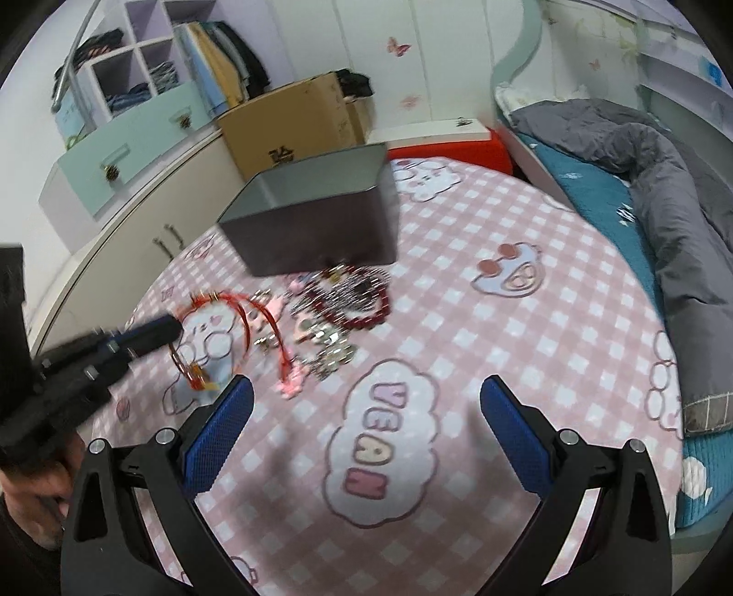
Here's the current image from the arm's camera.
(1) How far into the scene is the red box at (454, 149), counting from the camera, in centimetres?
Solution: 119.4 cm.
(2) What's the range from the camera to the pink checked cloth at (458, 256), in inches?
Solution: 8.3 in.
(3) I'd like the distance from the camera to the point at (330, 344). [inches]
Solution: 7.3 in.
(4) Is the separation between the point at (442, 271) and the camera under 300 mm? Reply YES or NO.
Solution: YES.
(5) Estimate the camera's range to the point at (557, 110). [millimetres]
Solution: 888 mm.
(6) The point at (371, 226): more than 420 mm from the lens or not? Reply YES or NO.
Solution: NO.
